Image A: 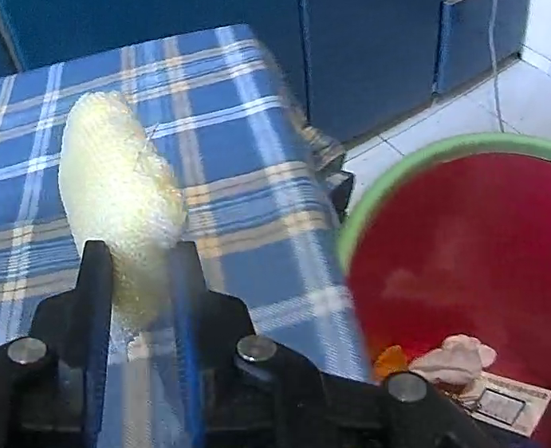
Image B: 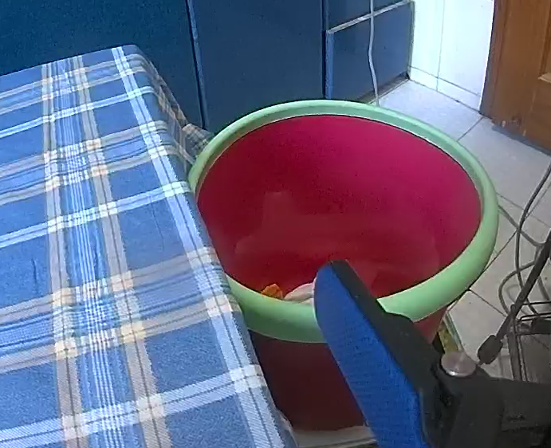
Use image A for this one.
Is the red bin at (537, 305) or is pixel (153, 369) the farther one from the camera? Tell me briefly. The red bin at (537, 305), by depth.
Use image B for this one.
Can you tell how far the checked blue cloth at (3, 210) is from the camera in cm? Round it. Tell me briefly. 32 centimetres or so.
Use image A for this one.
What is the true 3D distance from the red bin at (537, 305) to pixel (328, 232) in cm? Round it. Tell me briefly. Around 25 centimetres.
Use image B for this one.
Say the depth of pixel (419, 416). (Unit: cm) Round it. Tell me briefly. Maybe 8 centimetres.
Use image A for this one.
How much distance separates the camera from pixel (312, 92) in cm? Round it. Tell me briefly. Its depth is about 92 centimetres.
